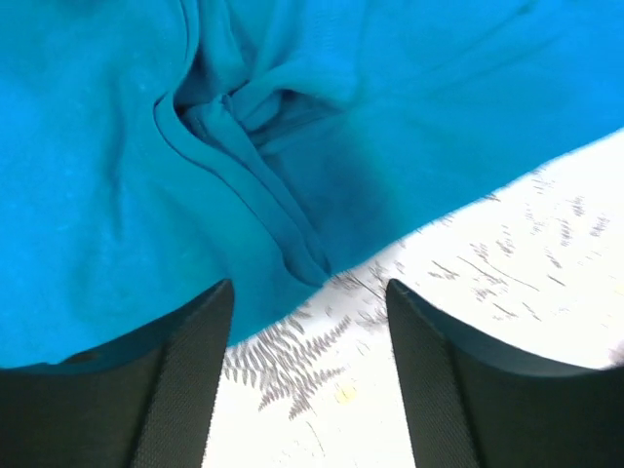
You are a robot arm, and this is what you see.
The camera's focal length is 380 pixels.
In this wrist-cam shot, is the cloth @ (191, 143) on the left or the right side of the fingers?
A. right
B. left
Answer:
B
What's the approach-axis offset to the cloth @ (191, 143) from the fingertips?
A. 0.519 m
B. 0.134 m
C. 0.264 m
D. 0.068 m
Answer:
D
